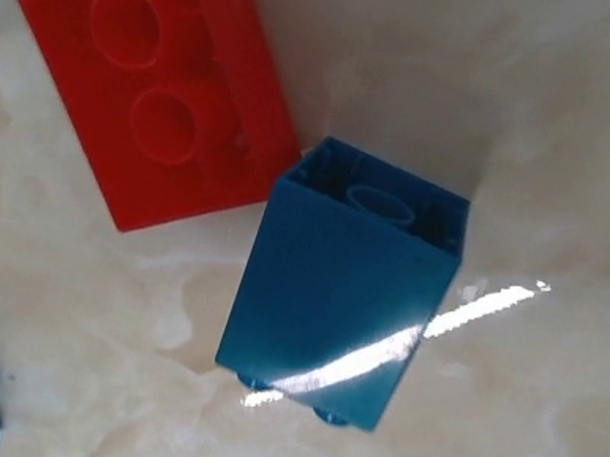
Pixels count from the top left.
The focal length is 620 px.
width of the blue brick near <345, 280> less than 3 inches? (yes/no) yes
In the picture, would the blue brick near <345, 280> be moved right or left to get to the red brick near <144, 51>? left
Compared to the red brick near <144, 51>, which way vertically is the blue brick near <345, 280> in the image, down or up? down
